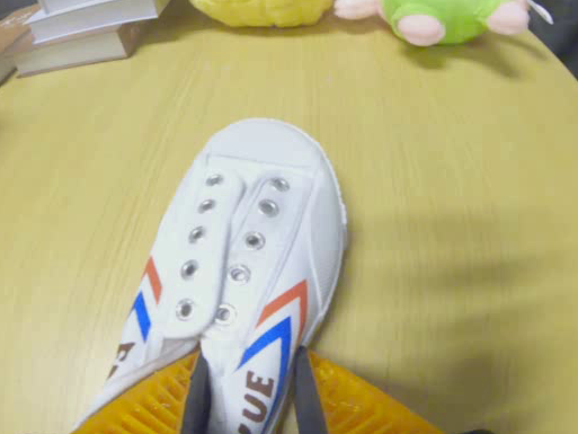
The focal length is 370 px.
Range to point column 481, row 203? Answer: 21.5 centimetres
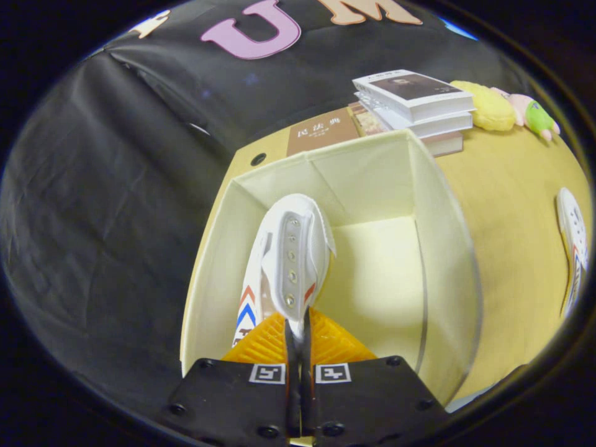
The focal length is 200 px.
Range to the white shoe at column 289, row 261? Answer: 13.1 centimetres
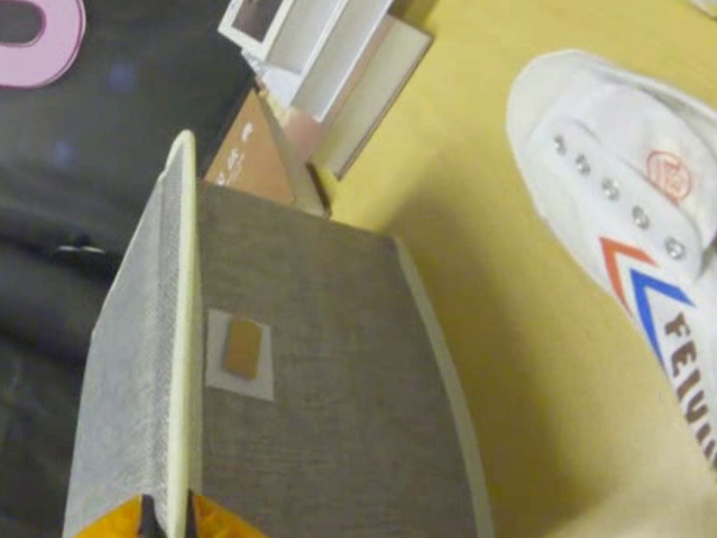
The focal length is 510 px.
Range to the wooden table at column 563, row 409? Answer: 23.4 centimetres
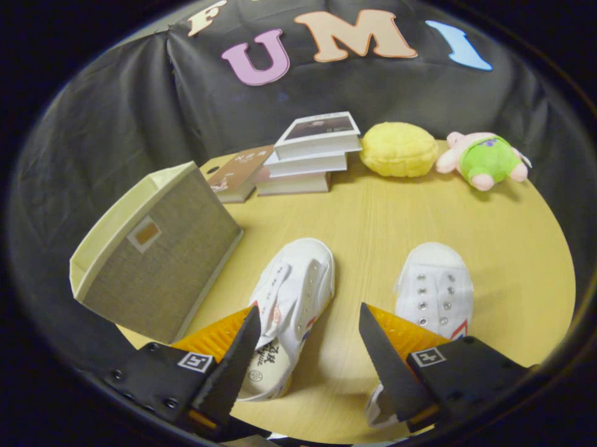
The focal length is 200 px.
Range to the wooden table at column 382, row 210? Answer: 31.8 centimetres
